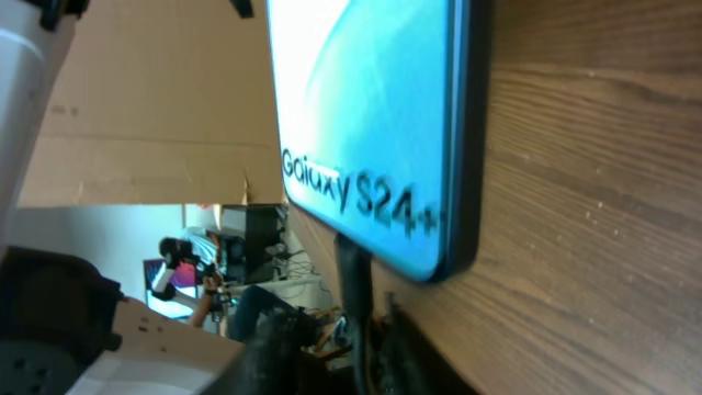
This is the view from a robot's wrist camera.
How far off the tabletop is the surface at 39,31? 31.4 cm
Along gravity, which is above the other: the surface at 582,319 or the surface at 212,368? the surface at 212,368
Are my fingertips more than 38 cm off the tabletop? no
